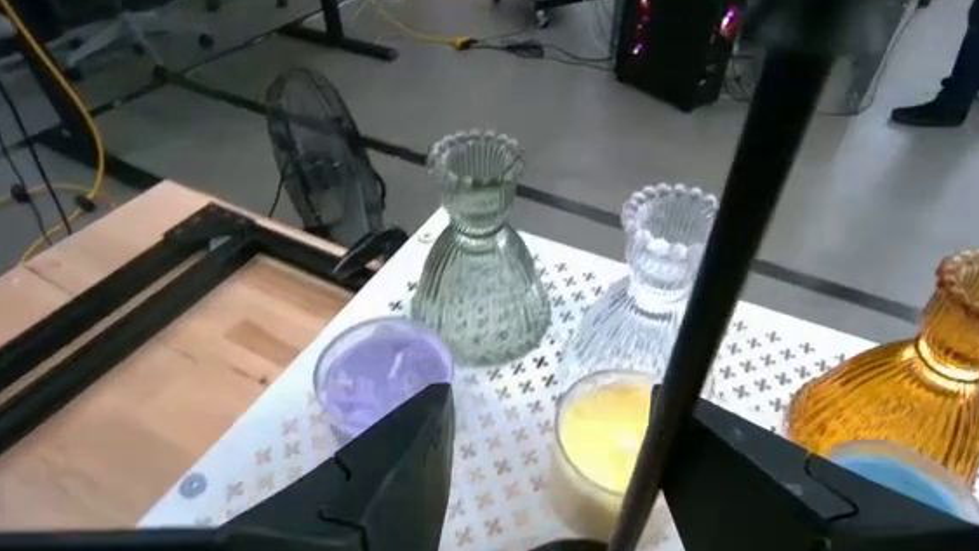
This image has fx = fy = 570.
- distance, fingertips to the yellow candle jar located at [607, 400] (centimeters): 10.1
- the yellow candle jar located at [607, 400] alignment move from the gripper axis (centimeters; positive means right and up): [2.5, -4.8]
